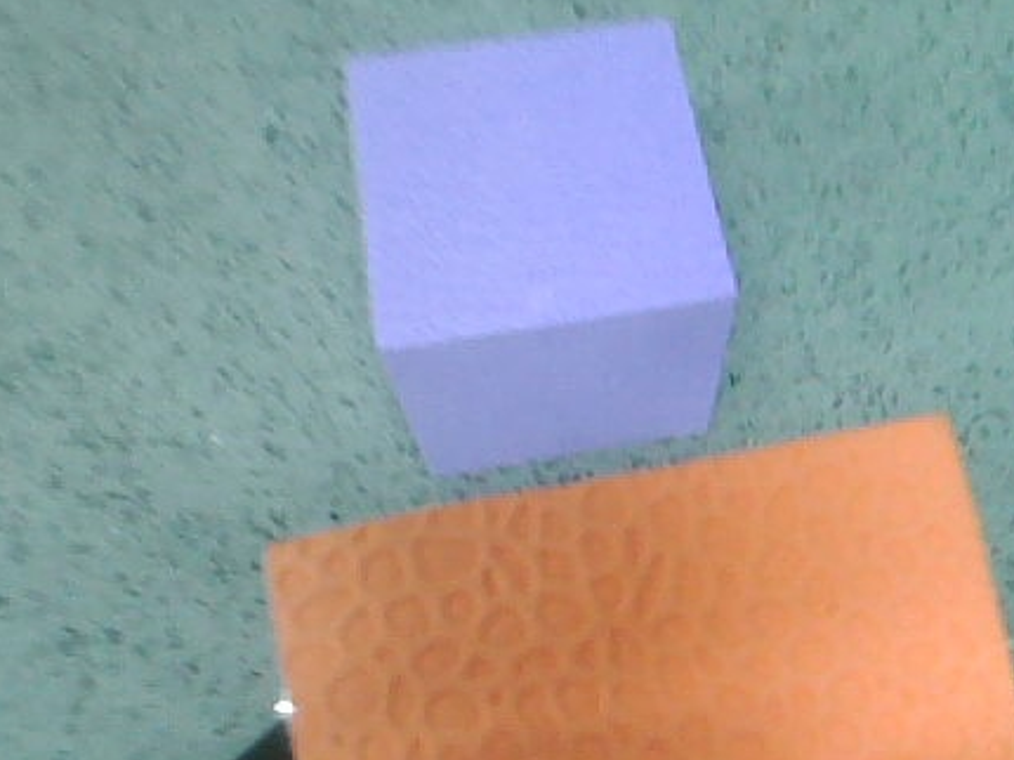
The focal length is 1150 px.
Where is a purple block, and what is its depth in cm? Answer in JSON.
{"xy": [552, 272], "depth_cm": 18.9}
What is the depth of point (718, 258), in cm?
19.2
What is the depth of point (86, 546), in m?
0.23
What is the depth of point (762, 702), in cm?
9.5
